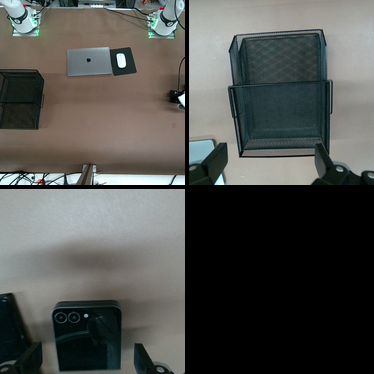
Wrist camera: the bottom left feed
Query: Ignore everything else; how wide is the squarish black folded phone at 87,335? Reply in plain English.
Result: The breadth of the squarish black folded phone at 87,335 is about 7.0 cm.
